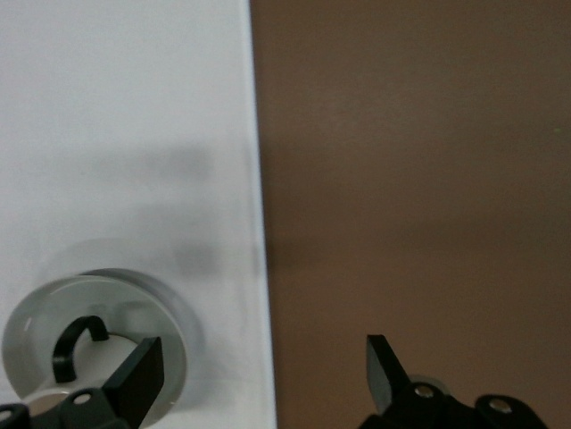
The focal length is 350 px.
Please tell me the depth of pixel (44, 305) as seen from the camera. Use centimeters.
34.7 centimeters.
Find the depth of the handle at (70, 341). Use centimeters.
29.7 centimeters.
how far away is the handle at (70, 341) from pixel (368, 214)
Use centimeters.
29.4 centimeters.
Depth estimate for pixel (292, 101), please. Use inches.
12.5 inches.
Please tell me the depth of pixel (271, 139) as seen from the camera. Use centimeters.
32.5 centimeters.
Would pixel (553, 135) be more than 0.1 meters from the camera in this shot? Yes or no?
Yes.
